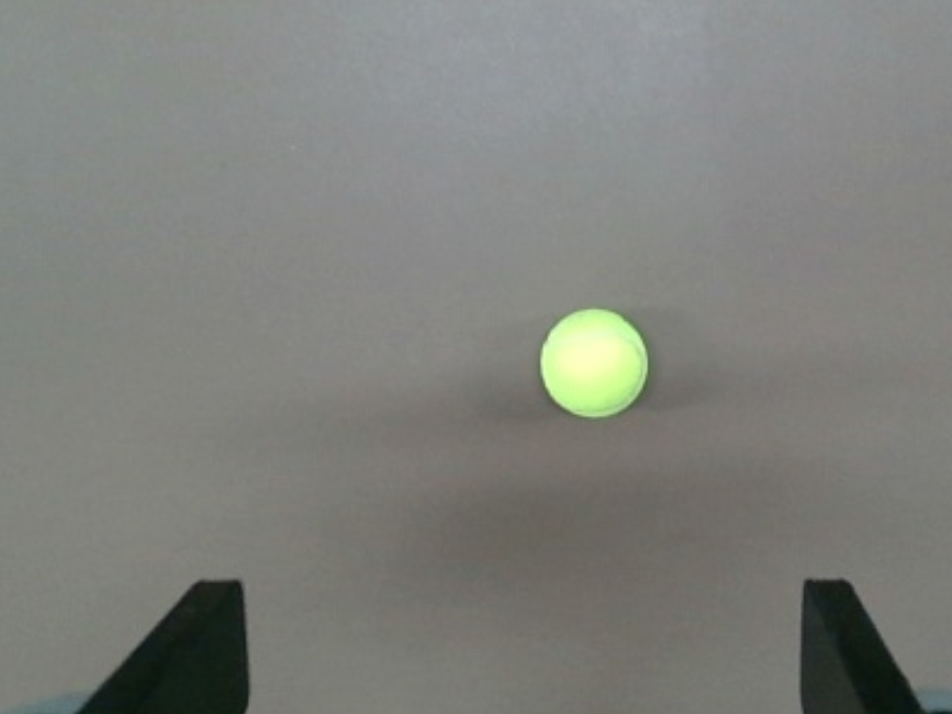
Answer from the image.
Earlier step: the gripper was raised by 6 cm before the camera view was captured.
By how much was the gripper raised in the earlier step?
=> The gripper was raised by 6 cm.
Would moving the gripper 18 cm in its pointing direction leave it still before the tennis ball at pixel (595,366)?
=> Yes
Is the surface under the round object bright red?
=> No, it's grey.
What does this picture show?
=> A yellow-green ball rests on a plain grey surface, with two dark gripper fingers at the bottom edge of the view.
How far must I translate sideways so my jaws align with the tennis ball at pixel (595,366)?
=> Right by 1.4 cm
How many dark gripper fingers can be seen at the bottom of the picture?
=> There are two dark gripper fingers.
